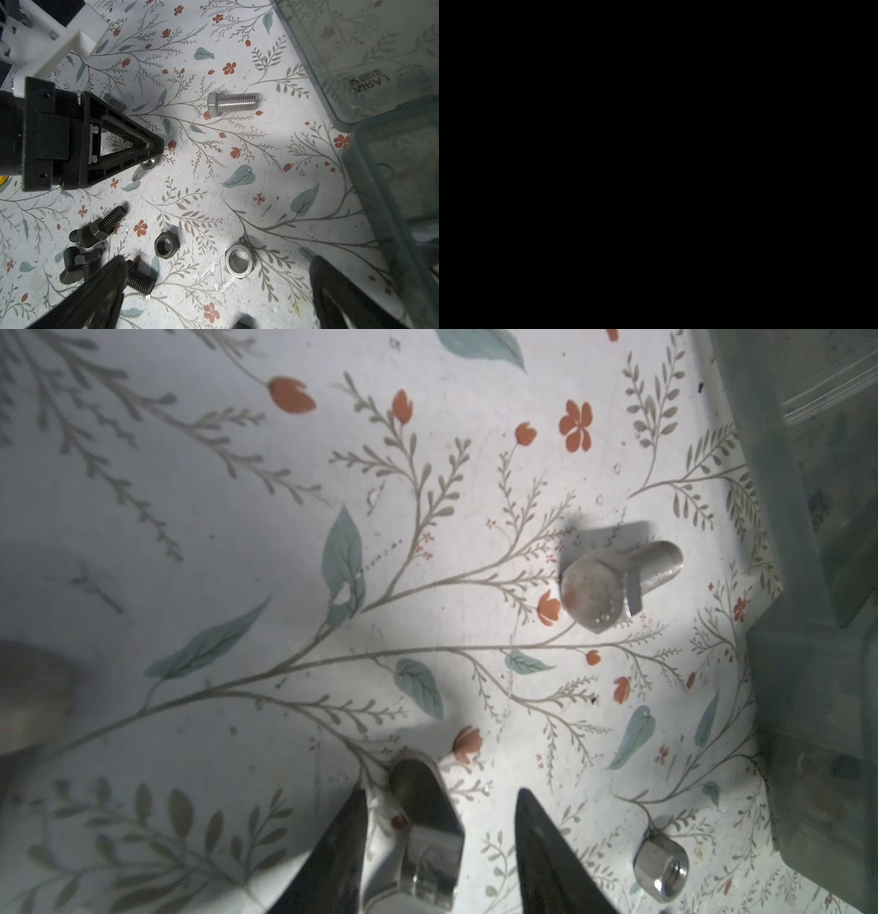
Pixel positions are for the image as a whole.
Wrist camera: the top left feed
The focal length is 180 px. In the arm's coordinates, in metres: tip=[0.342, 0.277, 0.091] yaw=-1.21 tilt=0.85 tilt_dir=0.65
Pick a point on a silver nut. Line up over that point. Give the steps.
Silver nut: at (239, 262)
Where the gripper would land: (241, 251)
Offset right in the picture: about -0.002 m
Offset up in the picture: about -0.008 m
Picture right, in the arm's axes = (cos(yaw), sin(yaw)) = (cos(-1.21), sin(-1.21)) = (0.353, -0.936)
Picture up, in the arm's axes = (-sin(yaw), cos(yaw)) = (0.936, 0.353)
Move = offset right * picture right + offset up * picture up = -0.002 * (0.353, -0.936) + (-0.008) * (0.936, 0.353) = (-0.008, -0.001) m
Goal = tip + move = (0.342, 0.277) + (-0.008, -0.001) = (0.334, 0.276) m
Distance to move = sqrt((-0.008)^2 + (-0.001)^2) = 0.008 m
Lined up before moving (within 0.02 m)? 0.008 < 0.02, so yes
